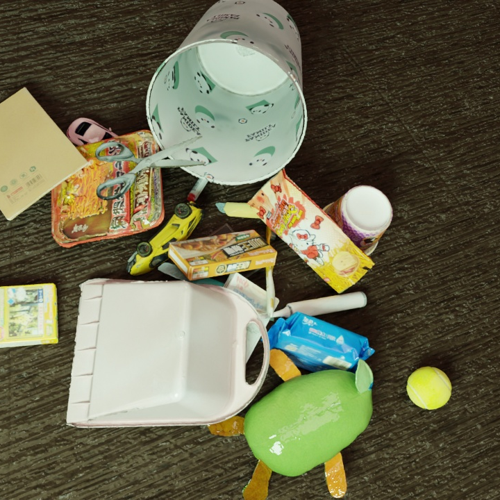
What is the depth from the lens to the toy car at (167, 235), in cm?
99.8
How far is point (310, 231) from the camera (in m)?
0.970
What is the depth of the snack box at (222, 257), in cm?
97.7
